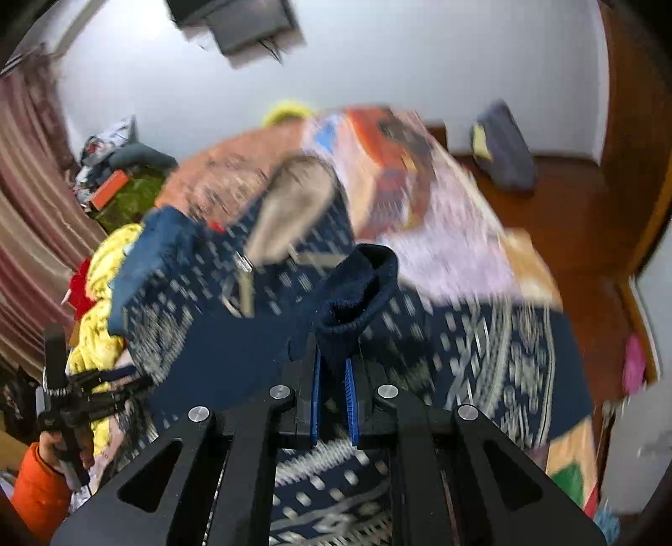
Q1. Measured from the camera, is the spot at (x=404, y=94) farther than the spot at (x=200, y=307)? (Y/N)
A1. Y

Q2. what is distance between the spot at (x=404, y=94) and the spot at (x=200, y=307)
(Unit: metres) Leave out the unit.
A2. 1.340

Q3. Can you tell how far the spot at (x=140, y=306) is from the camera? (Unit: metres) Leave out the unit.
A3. 0.318

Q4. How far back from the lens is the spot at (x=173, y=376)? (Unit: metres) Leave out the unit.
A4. 0.257

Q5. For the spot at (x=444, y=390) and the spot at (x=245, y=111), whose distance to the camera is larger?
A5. spot at (x=245, y=111)

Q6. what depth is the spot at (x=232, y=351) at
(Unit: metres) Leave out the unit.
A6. 0.261

